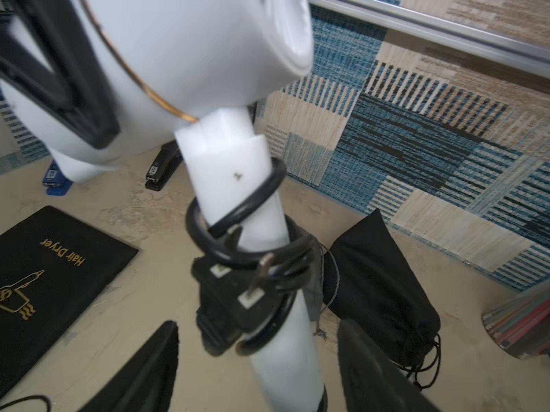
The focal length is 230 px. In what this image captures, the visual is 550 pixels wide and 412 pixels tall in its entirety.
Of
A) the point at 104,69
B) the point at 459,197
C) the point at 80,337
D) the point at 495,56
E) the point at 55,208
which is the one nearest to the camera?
the point at 104,69

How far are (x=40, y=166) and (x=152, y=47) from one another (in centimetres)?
66.5

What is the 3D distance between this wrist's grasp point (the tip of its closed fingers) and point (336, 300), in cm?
35.1

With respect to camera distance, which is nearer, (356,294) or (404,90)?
(356,294)

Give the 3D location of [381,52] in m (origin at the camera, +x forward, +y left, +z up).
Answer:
(0.478, -0.211, 0.288)

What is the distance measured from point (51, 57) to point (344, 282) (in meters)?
0.43

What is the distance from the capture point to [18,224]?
38.9 centimetres

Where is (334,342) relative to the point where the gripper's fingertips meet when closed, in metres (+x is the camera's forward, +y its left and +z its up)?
(0.306, -0.106, -0.165)

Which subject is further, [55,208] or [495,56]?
[55,208]

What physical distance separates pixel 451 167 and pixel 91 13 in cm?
65.2

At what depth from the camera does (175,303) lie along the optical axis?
375 mm

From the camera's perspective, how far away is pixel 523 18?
0.38 metres

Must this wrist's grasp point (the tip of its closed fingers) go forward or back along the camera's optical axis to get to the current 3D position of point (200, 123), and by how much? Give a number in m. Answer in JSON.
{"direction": "back", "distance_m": 0.019}

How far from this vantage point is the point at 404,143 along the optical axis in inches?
21.74

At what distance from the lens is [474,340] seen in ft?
1.56

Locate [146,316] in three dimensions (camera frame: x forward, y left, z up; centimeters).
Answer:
(35.2, 20.4, -16.2)

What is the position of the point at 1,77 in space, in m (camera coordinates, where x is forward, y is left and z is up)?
(0.067, 0.088, 0.038)

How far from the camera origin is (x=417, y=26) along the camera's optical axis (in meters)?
0.41

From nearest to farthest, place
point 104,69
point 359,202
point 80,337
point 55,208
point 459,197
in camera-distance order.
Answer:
point 104,69
point 80,337
point 55,208
point 459,197
point 359,202

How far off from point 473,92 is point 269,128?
439 mm

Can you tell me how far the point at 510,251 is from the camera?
581 millimetres

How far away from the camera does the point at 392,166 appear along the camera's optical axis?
589 mm

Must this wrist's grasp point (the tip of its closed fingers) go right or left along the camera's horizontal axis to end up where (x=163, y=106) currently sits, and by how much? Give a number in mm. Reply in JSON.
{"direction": "left", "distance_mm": 28}

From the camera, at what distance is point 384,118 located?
54.0cm

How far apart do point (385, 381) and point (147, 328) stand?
377 mm

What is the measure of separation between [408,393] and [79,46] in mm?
125
